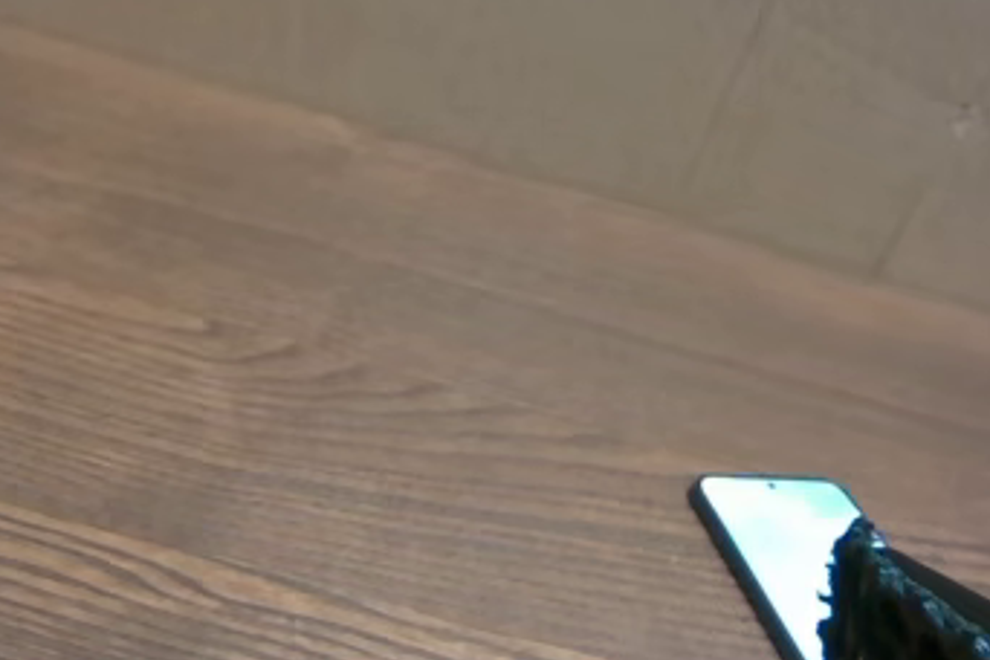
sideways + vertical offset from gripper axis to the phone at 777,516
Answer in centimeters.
right: 16 cm; down: 19 cm
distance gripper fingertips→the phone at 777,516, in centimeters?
33 cm
